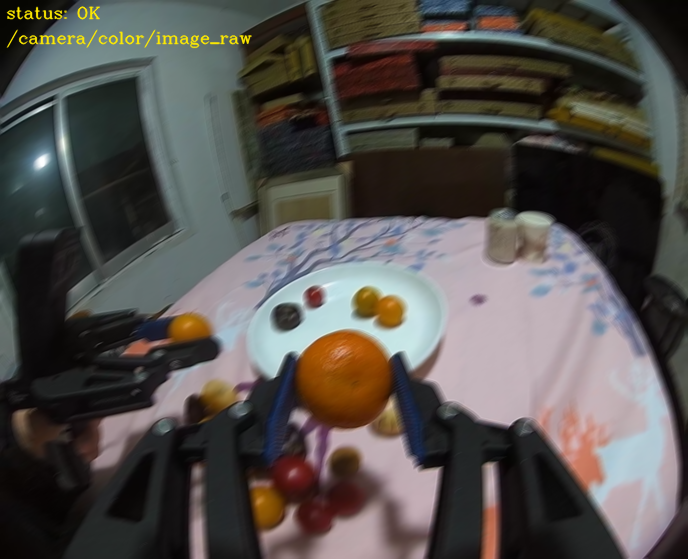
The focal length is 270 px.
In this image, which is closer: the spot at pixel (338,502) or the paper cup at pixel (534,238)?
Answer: the spot at pixel (338,502)
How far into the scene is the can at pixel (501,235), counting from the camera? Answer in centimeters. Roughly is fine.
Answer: roughly 40 cm
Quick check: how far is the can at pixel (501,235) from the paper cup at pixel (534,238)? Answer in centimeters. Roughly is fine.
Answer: roughly 7 cm
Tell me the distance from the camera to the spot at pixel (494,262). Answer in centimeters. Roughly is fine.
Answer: roughly 44 cm
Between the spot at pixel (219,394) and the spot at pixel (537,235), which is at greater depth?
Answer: the spot at pixel (537,235)
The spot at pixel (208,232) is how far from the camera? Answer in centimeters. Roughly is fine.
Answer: roughly 140 cm
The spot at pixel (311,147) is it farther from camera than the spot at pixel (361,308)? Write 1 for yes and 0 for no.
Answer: 1
